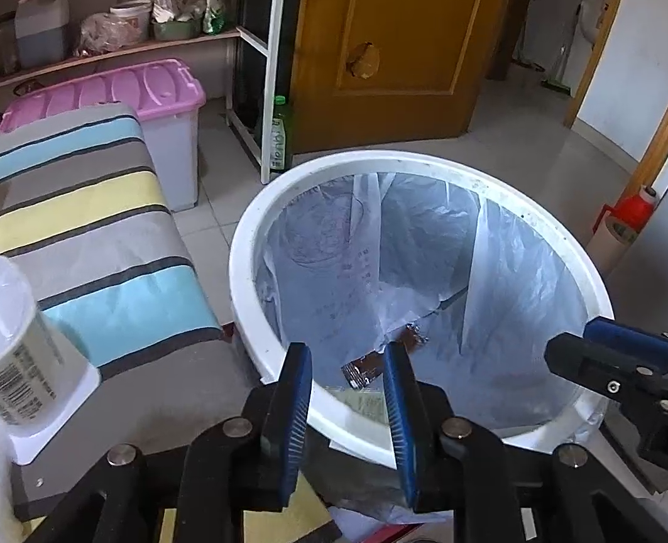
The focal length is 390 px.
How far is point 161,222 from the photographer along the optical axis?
0.221 m

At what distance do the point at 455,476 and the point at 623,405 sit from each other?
9.3 cm

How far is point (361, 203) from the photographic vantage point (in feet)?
1.011

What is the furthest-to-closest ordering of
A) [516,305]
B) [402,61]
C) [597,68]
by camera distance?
[597,68]
[402,61]
[516,305]

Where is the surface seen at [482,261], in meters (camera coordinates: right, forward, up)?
(0.127, 0.313, 0.008)

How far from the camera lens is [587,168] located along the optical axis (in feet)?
5.459

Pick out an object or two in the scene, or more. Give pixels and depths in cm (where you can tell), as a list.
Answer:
- tabletop (104, 247): 19.8 cm
- cup (0, 340)

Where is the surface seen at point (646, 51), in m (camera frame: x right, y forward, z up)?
(1.759, 1.366, 1.220)

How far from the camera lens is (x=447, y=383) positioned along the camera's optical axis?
0.327m

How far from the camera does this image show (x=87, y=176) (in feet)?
0.787

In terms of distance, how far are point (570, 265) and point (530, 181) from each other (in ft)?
4.502

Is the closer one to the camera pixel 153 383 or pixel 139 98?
pixel 153 383

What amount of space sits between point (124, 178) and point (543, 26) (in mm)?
3394

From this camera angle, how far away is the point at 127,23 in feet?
2.538

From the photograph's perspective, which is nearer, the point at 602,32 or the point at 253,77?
the point at 253,77

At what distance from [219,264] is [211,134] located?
63.3 centimetres

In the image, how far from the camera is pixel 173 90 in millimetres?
782

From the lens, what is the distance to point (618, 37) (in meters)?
1.473
